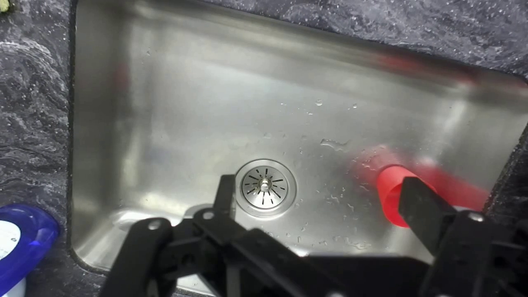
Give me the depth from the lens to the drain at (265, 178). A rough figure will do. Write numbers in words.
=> twenty-one inches
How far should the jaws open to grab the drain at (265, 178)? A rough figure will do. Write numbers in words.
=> four inches
